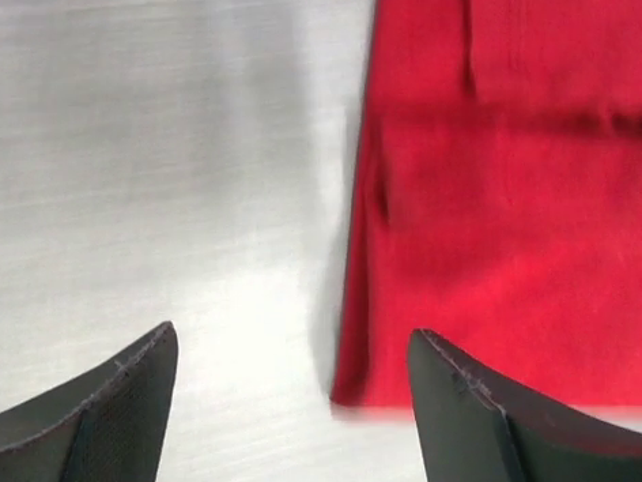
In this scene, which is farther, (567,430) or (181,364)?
(181,364)

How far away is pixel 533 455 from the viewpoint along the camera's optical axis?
0.071 meters

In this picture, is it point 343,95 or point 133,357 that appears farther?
point 343,95

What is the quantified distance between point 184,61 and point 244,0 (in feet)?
0.105

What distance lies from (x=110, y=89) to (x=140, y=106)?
1.2 cm

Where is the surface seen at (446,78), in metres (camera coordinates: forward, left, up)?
(0.230, -0.053, 0.068)

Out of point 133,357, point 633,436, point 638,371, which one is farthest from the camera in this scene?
point 638,371

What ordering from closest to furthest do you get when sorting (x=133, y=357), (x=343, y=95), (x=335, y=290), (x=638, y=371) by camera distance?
(x=133, y=357) → (x=343, y=95) → (x=335, y=290) → (x=638, y=371)

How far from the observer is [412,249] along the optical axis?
0.818 ft

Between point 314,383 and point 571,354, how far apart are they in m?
0.132

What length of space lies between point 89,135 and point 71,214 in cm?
3.2

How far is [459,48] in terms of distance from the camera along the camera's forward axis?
0.227m

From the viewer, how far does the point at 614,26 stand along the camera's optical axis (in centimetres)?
23.9

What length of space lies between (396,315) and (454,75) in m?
0.109

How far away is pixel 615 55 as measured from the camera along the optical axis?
0.798 feet

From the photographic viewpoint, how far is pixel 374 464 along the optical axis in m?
0.289

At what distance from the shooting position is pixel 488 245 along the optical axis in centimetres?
25.7

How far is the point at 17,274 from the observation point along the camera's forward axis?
0.696 ft

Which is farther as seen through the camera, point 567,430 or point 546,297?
point 546,297

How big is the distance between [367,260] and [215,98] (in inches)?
3.77

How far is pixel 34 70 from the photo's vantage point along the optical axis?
0.193 metres

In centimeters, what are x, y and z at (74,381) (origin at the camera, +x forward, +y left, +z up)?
(10.1, 4.8, -2.7)

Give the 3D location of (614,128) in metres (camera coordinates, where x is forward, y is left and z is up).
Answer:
(0.256, -0.138, 0.053)
